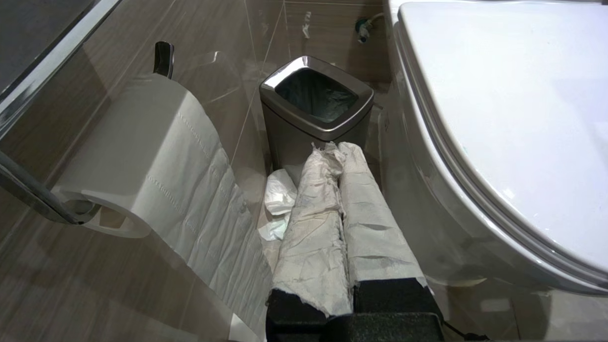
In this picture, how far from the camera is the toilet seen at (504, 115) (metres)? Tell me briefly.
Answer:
Maybe 0.439 meters.
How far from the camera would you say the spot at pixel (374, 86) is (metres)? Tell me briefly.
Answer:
1.132 meters, roughly.
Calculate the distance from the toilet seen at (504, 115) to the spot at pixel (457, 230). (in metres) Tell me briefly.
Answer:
Just about 0.172 meters.
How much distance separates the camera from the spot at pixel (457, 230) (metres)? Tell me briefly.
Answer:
The camera is 0.451 meters from the spot at pixel (457, 230).
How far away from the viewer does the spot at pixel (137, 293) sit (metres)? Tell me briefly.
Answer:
The camera is 0.372 meters from the spot at pixel (137, 293).
